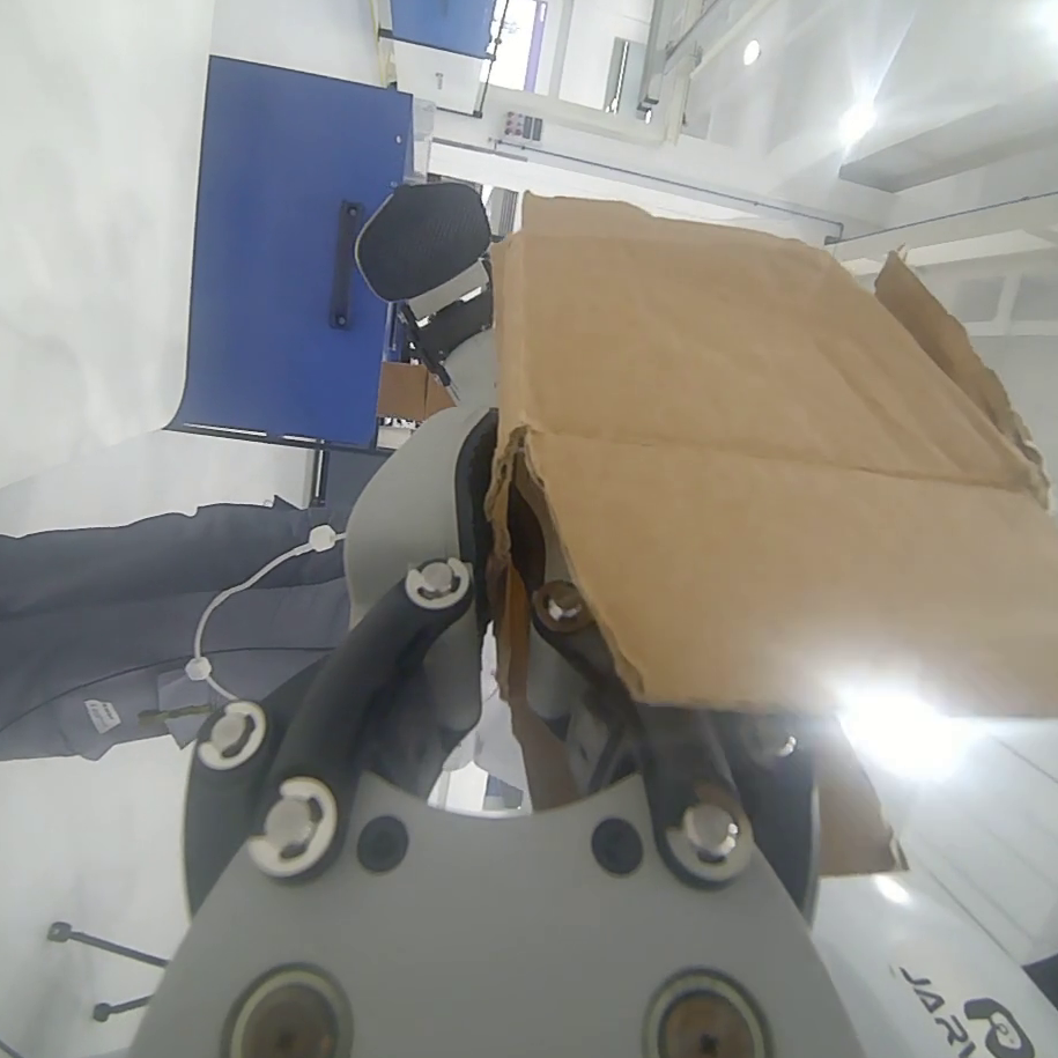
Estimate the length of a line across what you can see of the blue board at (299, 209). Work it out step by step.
Physical size ≈ 39.7 cm
Edges: (277, 436), (313, 76)
Apparent size = √((313 − 277)² + (436 − 76)²) = 362 px
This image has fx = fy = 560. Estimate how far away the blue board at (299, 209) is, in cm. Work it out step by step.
Distance = focal length × physical size ÷ apparent size = 560 × 39.7 ÷ 362 = 61.4 cm
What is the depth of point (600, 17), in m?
5.993
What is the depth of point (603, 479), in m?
0.092
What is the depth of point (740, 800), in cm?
6.7
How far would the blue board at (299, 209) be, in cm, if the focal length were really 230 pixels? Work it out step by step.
Distance = focal length × physical size ÷ apparent size = 230 × 39.7 ÷ 362 = 25.2 cm
